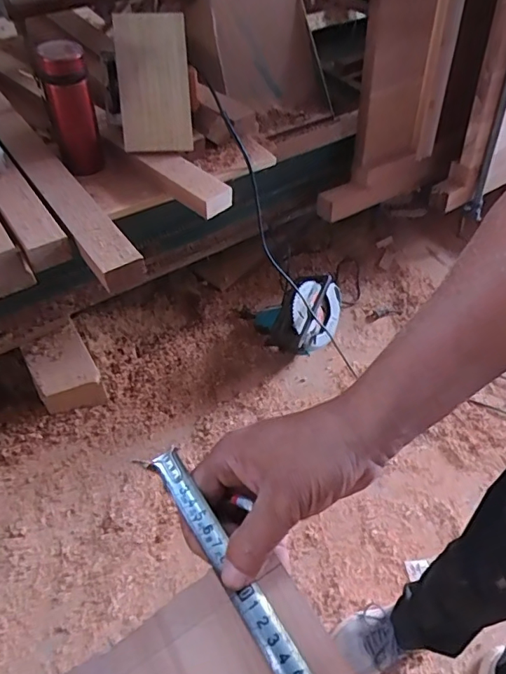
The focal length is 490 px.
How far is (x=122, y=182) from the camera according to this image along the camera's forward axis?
100.8 centimetres

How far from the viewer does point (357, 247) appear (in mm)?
1872

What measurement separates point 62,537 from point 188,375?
0.507 m

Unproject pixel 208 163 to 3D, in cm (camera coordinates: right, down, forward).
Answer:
(-10.3, -40.2, 113.1)

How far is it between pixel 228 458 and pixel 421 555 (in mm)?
1054

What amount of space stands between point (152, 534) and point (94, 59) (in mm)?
1046

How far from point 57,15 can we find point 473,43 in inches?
48.32

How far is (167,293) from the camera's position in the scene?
153.6 cm

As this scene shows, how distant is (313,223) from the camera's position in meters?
1.874

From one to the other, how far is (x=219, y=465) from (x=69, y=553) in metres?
0.943

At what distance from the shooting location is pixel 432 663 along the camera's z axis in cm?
99.3

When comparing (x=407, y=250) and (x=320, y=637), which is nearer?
(x=320, y=637)

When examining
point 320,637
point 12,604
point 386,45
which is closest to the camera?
point 320,637

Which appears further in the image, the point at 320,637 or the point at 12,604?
the point at 12,604

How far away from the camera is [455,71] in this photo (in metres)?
1.572

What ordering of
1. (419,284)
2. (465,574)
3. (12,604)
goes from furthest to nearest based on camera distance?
(419,284)
(12,604)
(465,574)

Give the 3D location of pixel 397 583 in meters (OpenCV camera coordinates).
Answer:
(0.325, 0.556, 1.101)

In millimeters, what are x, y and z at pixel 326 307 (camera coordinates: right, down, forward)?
(213, -87, 1421)

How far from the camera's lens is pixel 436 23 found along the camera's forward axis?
4.721 ft

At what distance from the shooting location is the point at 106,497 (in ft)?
3.803

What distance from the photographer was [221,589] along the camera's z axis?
27.8cm

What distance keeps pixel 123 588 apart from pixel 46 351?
23.16 inches

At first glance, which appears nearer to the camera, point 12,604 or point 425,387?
point 425,387
